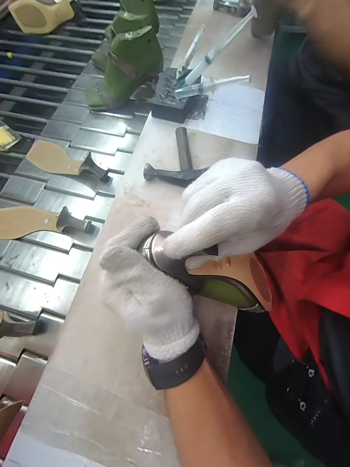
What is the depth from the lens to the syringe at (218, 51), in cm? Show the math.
Opposite edges: (255, 9), (182, 88)
True span across the line of sight ≈ 19.8 cm
Apparent span = √((255 - 182)² + (88 - 9)²) = 108 px
Focal length ≈ 190 px
Depth = focal length × true span / apparent span = 190 × 19.8 / 108 = 34.8 cm
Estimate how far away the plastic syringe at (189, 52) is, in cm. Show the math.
Opposite edges: (204, 27), (176, 79)
True span across the line of sight ≈ 12.9 cm
Apparent span = √((204 - 176)² + (79 - 27)²) = 59 px
Depth = focal length × true span / apparent span = 190 × 12.9 / 59 = 41.5 cm
